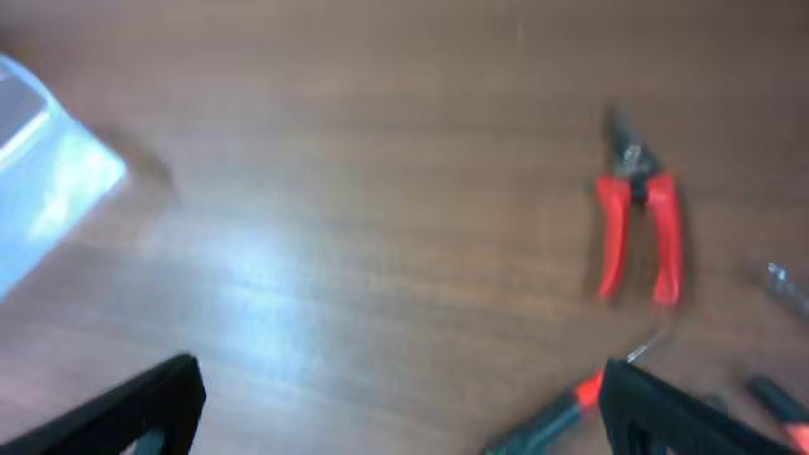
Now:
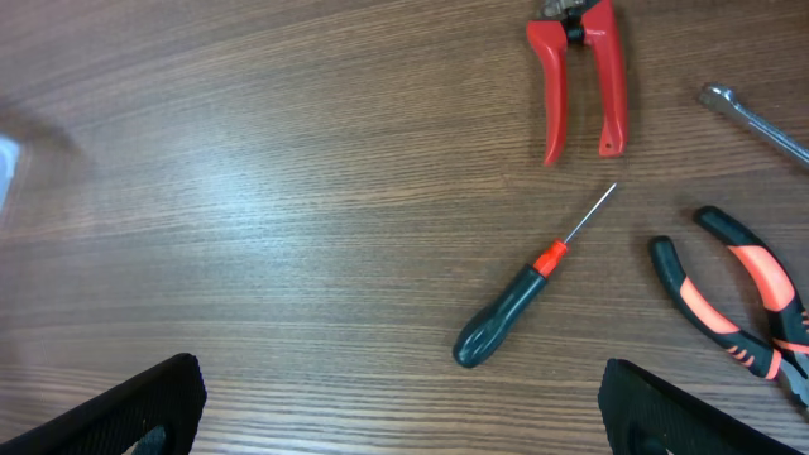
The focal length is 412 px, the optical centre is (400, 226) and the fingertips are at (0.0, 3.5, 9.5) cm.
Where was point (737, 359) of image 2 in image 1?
out of view
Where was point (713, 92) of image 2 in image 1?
[767, 271]
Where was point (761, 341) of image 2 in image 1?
out of view
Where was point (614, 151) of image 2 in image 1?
[668, 300]
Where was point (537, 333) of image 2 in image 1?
out of view
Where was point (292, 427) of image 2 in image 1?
out of view
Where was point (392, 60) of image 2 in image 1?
[467, 179]
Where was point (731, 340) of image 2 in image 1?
out of view
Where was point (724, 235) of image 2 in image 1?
[780, 408]
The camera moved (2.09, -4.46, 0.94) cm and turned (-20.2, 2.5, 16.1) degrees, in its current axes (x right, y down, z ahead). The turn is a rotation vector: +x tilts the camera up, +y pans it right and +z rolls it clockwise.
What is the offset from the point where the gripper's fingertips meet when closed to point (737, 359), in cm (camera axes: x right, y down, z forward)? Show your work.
Match in image 1: out of view, so can't triangulate
Estimated depth ~ 22.0 cm
Right of the camera ~ 18.3 cm
Down from the camera ~ 7.2 cm
From the fingertips = (right, down, depth) - fingertips = (18.3, 7.2, 22.0) - (0.0, 3.5, 9.5) = (18.3, 3.7, 12.5) cm
Would closing now pinch that exact spot? no
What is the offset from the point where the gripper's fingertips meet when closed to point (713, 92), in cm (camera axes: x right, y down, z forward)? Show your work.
Match in image 1: (767, 271)
Lens distortion: small
Corrected for the turn = (767, 271) rotated by (20.2, -2.5, -16.1) degrees = (737, 20)
Parallax in y = 20 - 92 = -72 px
Pixels from centre = 20 - 226 = -206 px
Depth = (focal length * move down - pixels from centre * move ahead) / parallax = (412 * (-4.46) - (-206) * 0.94) / (-72) = (-1837.52 - (-193.64)) / (-72) = -1643.88 / (-72) = 22.8 cm
Right of the camera ~ 17.6 cm
Down from the camera ~ -7.5 cm
From the fingertips = (right, down, depth) - fingertips = (17.6, -7.5, 22.8) - (0.0, 3.5, 9.5) = (17.6, -11.0, 13.3) cm
Would closing now pinch that exact spot? no
